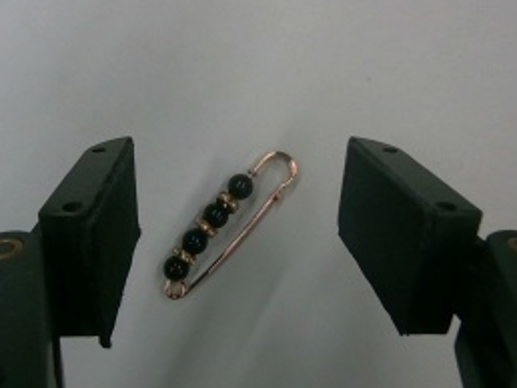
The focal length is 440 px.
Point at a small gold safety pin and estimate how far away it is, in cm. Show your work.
Pixel: (221, 209)
Opposite edges: (165, 293), (285, 154)
Apparent span = sqrt((285 - 165)^2 + (293 - 154)^2) = 184 px
Physical span: about 5.7 cm
Distance from the camera = focal length * physical span / apparent span = 440 * 5.7 / 184 = 13.6 cm
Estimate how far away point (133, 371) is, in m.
0.131
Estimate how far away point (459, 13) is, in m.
0.139
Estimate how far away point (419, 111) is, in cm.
13.6
